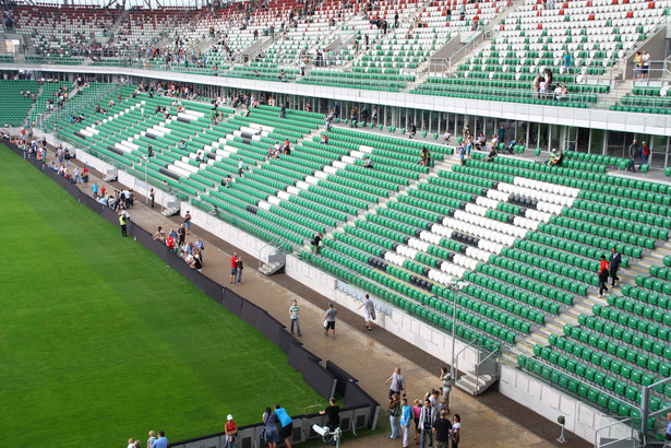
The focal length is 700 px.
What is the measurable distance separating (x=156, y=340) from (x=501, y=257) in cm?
1226

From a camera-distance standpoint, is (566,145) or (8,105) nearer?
(566,145)

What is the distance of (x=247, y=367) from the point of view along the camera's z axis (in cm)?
2131

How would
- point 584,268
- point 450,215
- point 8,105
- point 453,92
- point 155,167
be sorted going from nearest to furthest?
point 584,268, point 450,215, point 453,92, point 155,167, point 8,105

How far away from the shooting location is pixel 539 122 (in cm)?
2988

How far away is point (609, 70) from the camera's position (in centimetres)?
2914

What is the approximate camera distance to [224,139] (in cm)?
4878

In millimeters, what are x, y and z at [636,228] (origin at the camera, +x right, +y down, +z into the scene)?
(9659, 157, 22422)

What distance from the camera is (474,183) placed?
29438 mm

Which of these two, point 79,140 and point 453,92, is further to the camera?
point 79,140

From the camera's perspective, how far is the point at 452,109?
3309 centimetres

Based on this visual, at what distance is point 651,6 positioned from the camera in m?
31.2

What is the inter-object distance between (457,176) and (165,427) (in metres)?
17.5

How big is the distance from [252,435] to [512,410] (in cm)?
718

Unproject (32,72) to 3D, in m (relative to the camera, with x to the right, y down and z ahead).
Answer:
(-34.25, -17.06, 78.94)

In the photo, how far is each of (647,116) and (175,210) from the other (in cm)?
2673

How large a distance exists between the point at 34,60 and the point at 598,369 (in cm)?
7384

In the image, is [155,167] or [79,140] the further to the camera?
[79,140]

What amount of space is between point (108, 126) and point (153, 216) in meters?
26.6

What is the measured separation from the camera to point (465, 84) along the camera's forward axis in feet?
113

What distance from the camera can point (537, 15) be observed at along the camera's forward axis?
36.4 meters

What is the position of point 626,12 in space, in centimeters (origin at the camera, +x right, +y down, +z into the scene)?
(1333, -966, 3198)

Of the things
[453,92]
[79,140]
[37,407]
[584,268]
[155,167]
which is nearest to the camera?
[37,407]
